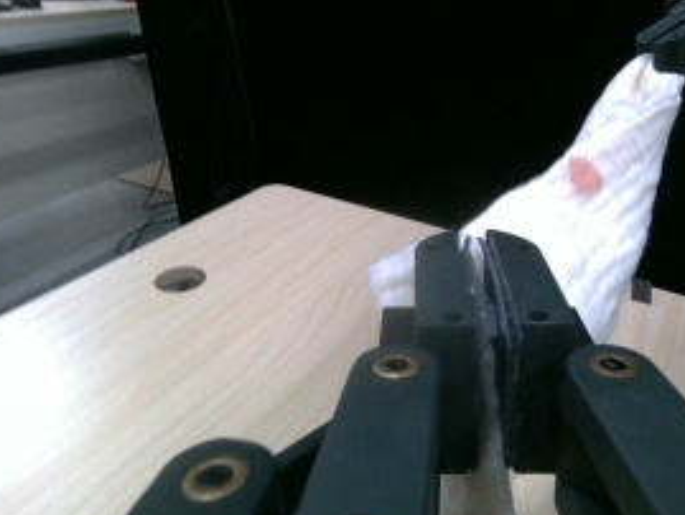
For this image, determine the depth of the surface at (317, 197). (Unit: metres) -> Approximately 0.76 m
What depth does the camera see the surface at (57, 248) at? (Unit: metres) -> Approximately 1.72 m
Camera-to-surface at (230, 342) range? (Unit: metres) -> Approximately 0.51 m
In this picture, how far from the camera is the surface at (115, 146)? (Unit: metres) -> Approximately 1.75 m
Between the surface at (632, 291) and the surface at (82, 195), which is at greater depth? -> The surface at (82, 195)
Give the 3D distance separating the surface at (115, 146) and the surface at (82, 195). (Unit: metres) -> Approximately 0.17 m
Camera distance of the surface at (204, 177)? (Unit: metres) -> Approximately 1.57 m
